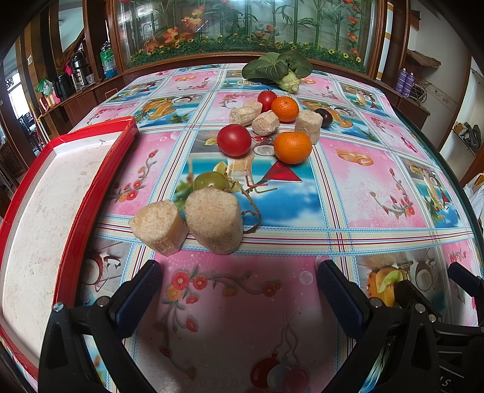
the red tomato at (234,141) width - 3.0 cm
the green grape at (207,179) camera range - 12.5 cm
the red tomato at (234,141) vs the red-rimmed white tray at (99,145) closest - The red tomato
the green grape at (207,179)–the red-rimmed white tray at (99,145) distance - 20.3 cm
